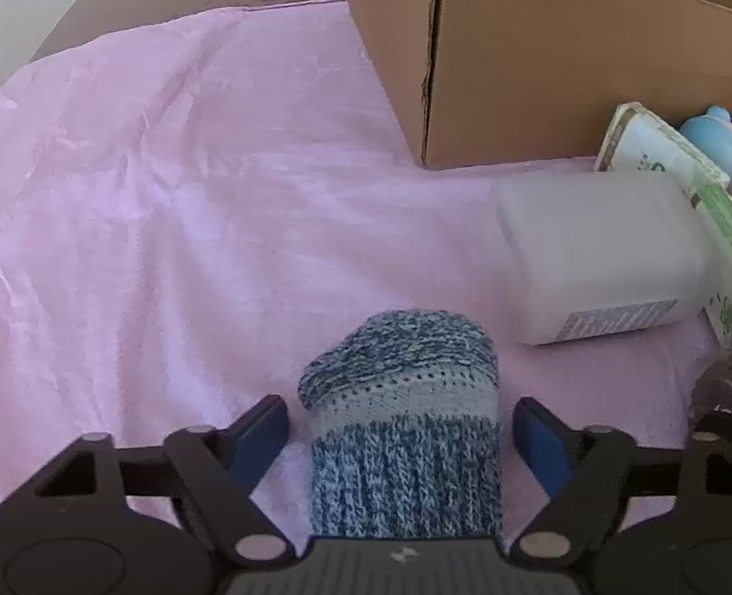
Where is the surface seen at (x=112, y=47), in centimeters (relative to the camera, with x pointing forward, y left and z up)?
(32.3, 21.5, 20.5)

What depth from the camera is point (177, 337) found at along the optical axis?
6.87 inches

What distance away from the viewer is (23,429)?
150 millimetres

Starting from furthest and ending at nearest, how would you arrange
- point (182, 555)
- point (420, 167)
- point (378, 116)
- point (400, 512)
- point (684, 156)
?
point (378, 116) > point (420, 167) > point (684, 156) > point (400, 512) > point (182, 555)

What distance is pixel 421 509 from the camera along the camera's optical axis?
11.2cm

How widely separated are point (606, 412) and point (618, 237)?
0.06 meters

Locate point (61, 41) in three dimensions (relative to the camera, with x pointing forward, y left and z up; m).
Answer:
(0.361, 0.309, 0.249)

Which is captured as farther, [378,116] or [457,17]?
[378,116]

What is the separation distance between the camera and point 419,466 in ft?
0.38

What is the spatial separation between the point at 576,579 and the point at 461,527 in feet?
0.21

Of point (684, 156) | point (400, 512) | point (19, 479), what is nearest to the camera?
point (400, 512)

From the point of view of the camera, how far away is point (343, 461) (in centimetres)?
12.2

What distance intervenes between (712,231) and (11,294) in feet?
1.00

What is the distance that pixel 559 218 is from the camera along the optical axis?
6.24 inches

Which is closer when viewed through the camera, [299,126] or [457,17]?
[457,17]

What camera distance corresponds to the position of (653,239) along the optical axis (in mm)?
152

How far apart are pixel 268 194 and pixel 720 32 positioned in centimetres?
23.8

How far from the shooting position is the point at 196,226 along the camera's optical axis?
0.20 m

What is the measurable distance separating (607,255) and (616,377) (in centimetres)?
4.8

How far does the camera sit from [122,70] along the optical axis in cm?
29.3

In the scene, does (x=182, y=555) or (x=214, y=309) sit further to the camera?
(x=214, y=309)

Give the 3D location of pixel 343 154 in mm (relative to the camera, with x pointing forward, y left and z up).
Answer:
(232, 12, 71)

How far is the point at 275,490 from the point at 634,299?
13.6 cm
